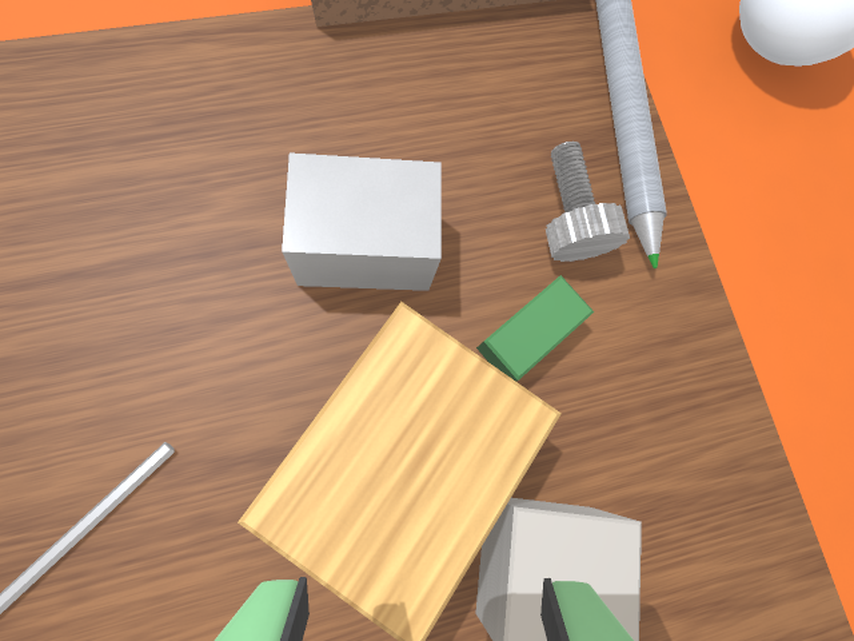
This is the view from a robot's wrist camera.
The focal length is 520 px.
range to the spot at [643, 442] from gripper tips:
13.8 centimetres
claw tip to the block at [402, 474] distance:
6.1 centimetres
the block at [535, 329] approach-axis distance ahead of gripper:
10.8 centimetres
